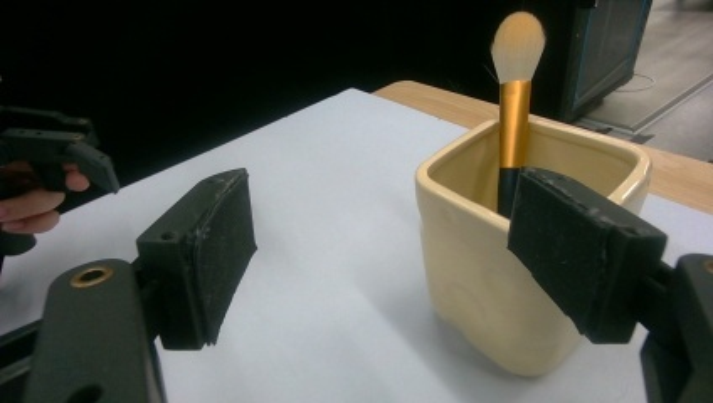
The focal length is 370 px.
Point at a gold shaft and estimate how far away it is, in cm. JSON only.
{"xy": [515, 89], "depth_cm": 19.4}
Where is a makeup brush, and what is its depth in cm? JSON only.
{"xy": [518, 42], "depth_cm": 19.2}
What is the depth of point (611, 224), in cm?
7.2
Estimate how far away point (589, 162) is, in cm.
18.2
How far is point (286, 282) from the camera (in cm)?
29.4
